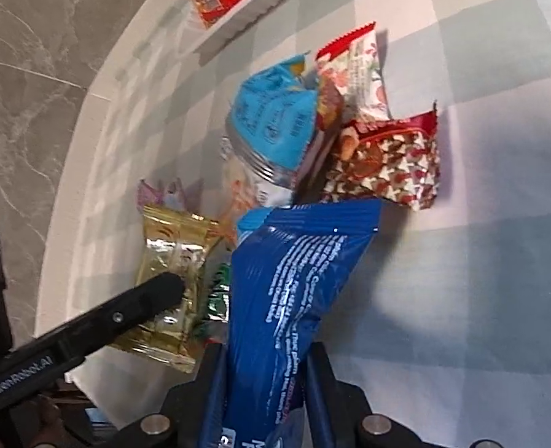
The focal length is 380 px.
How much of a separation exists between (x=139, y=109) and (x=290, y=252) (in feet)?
1.620

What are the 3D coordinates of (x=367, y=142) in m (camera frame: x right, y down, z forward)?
(0.039, -0.035, 0.156)

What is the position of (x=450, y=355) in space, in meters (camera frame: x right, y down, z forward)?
(0.066, 0.048, 0.123)

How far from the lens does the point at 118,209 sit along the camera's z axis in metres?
0.480

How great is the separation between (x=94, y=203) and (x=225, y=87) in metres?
0.409

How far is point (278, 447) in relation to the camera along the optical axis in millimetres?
100

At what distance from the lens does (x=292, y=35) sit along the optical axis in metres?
0.256

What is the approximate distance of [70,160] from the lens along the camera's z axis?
27.39 inches

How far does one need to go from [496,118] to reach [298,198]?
0.313ft

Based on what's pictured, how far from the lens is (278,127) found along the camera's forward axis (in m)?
0.159

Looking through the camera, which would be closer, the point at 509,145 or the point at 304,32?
the point at 509,145

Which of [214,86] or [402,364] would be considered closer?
[402,364]

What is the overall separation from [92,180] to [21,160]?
173mm

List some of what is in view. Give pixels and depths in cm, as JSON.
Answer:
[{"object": "red patterned packet", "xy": [391, 164], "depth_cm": 14.0}, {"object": "red-and-white packet", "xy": [360, 72], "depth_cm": 17.4}, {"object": "blue mini roll cake packet", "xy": [287, 324], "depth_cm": 10.7}]

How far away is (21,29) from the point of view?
521mm

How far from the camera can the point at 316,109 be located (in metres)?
0.152

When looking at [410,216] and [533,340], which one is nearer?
[533,340]

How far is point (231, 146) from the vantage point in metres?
0.186
